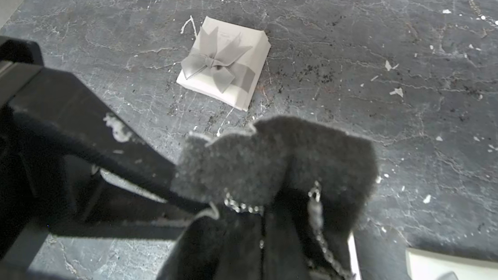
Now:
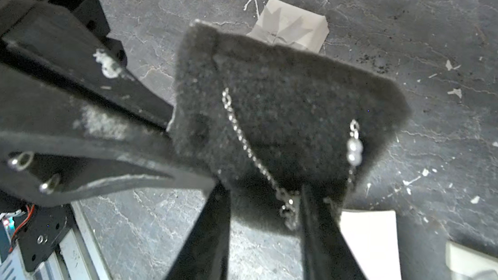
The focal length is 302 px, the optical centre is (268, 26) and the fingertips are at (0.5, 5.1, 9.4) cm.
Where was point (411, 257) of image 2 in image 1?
[375, 274]
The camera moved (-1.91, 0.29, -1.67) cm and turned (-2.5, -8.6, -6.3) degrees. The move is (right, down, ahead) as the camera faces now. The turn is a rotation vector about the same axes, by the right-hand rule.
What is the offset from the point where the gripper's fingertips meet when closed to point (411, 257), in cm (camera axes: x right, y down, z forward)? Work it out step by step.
Match in image 1: (375, 274)
Lens distortion: small
Without the rotation = (375, 274) rotated by (2.5, 8.6, 6.3) degrees = (395, 279)
Parallax in y = 279 − 257 = 22 px
Pixels from centre = 279 − 26 = 253 px
Depth = (focal length × move down − pixels from centre × move ahead) ÷ parallax = (302 × 0.29 − 253 × (-1.67)) ÷ 22 = (87.58 − (-422.51)) ÷ 22 = 510.09 ÷ 22 = 23.2 cm
Right of the camera ≈ 11.1 cm
Down from the camera ≈ 16.6 cm
From the fingertips = (right, down, depth) − fingertips = (11.1, 16.6, 23.2) − (0.5, 5.1, 9.4) = (10.6, 11.5, 13.8) cm
Between the fingers? no
